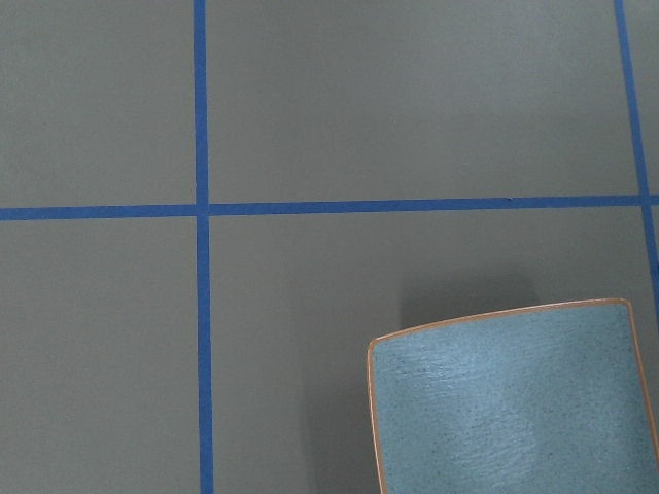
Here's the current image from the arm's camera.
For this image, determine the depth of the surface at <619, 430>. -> roughly 36.5 cm
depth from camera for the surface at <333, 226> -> roughly 40.8 cm
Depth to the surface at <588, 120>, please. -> roughly 44.9 cm
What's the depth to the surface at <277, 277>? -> roughly 39.7 cm
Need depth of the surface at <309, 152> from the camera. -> roughly 41.4 cm
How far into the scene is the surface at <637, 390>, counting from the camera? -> roughly 36.5 cm
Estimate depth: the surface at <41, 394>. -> roughly 36.6 cm
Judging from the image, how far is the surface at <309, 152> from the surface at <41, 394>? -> roughly 28.6 cm
